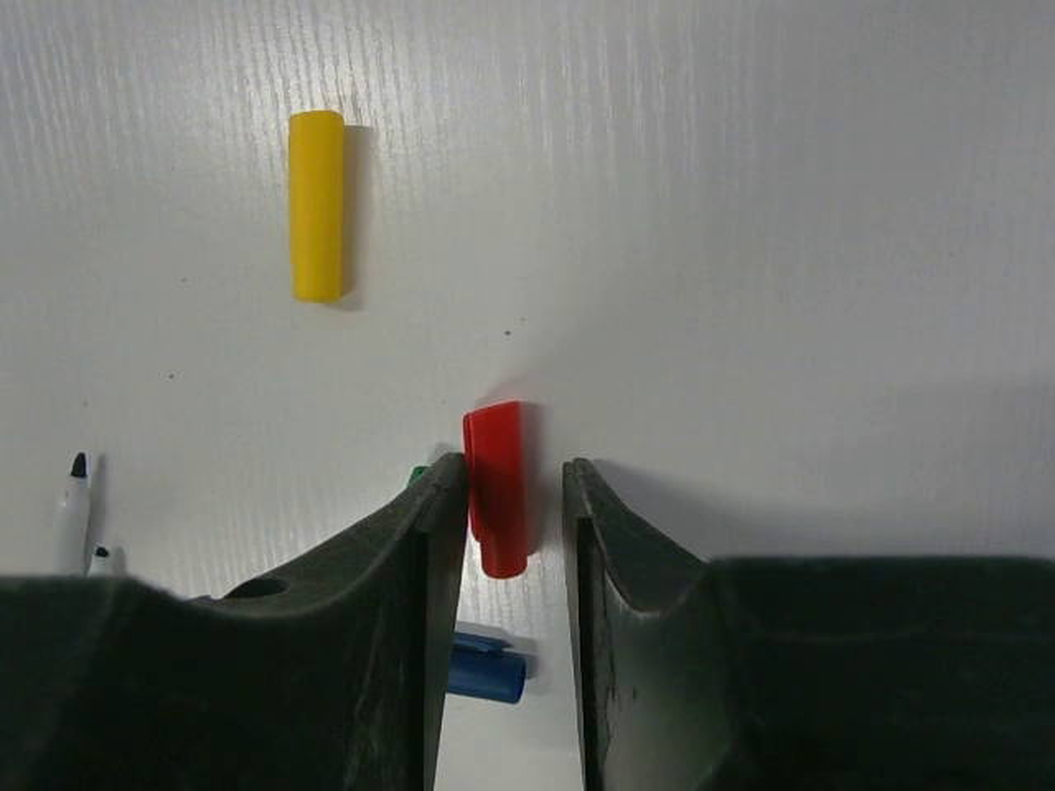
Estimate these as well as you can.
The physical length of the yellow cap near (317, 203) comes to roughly 1.6 inches.
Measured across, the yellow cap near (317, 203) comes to 0.5 inches.
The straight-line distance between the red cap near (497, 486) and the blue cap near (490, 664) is 1.9 inches.
